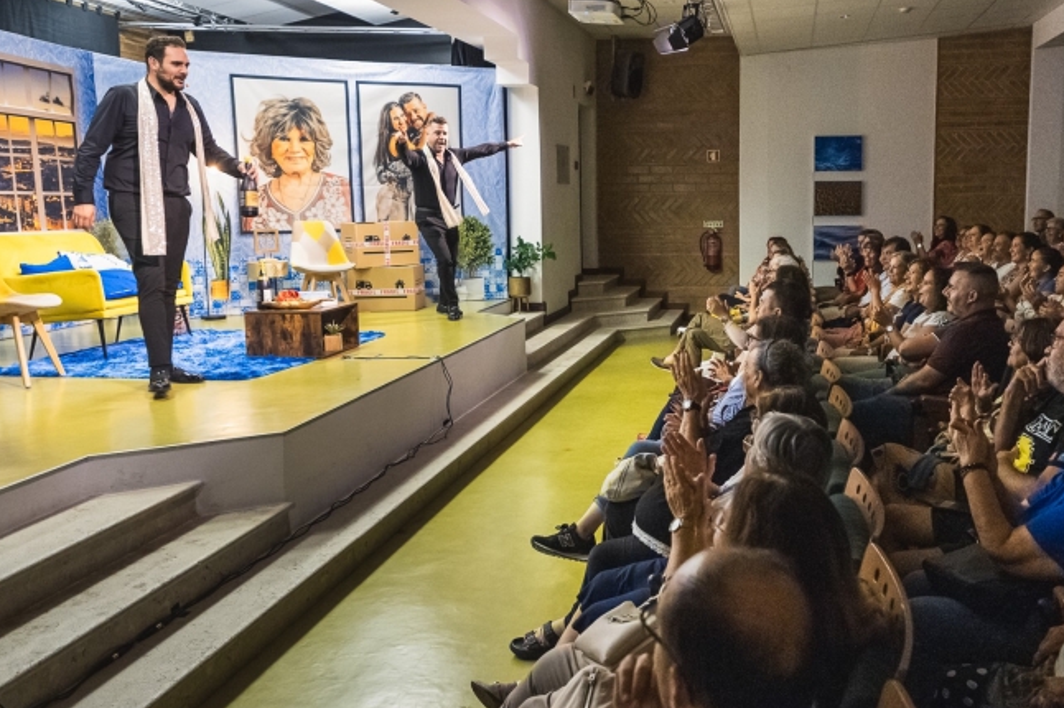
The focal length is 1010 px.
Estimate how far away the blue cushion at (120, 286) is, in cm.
711.1
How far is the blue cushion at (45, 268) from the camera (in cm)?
679.3
